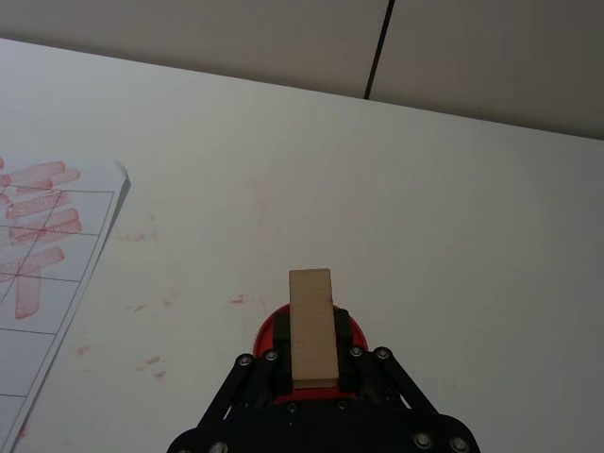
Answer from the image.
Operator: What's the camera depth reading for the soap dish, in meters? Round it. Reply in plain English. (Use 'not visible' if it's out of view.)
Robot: not visible
